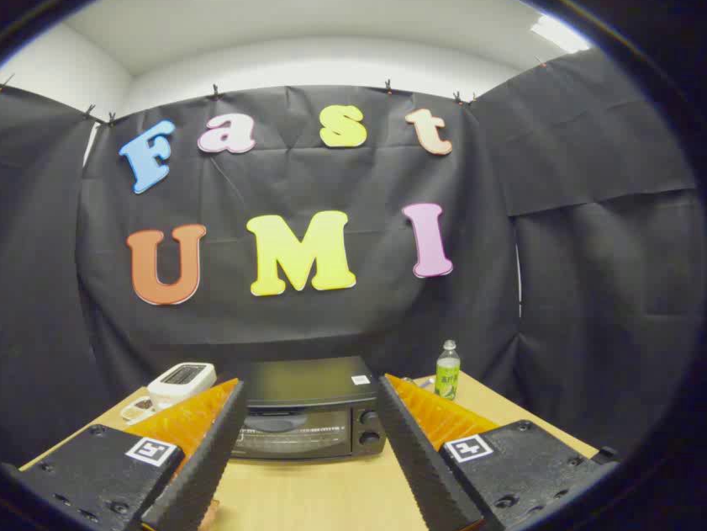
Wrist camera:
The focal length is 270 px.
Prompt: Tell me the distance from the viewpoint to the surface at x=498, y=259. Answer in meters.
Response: The surface at x=498, y=259 has a depth from the camera of 1.005 meters.

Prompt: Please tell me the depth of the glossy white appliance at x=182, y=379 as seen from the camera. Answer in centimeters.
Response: The range from the camera to the glossy white appliance at x=182, y=379 is 50.9 centimeters.

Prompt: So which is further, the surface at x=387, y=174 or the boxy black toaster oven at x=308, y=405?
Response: Depth comparison of the surface at x=387, y=174 and the boxy black toaster oven at x=308, y=405: the farther is the surface at x=387, y=174.

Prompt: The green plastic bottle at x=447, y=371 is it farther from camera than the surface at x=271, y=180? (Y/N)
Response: N

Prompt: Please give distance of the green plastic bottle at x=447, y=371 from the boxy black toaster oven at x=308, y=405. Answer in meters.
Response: The distance separating the green plastic bottle at x=447, y=371 and the boxy black toaster oven at x=308, y=405 is roughly 0.352 meters.

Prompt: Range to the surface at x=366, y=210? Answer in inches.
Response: Relative to the camera, the surface at x=366, y=210 sits at a depth of 37.6 inches.

